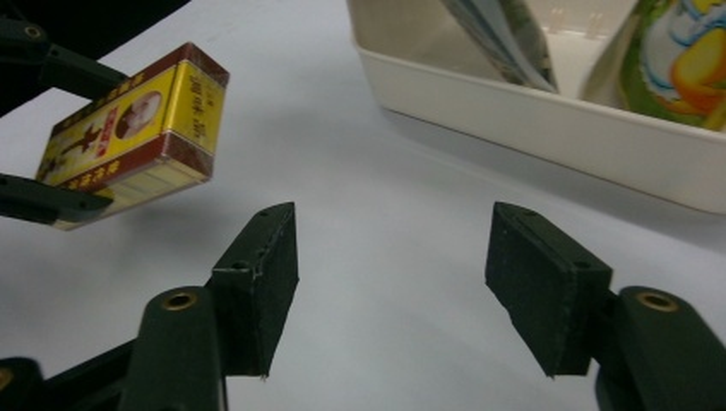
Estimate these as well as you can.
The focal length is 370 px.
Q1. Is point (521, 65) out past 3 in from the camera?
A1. Yes.

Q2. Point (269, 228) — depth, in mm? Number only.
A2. 82

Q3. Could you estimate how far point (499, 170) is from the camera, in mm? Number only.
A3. 209

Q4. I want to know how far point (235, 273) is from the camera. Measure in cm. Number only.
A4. 6.6

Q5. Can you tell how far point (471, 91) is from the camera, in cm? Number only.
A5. 18.9

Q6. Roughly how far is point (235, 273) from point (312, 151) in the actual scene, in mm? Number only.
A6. 192

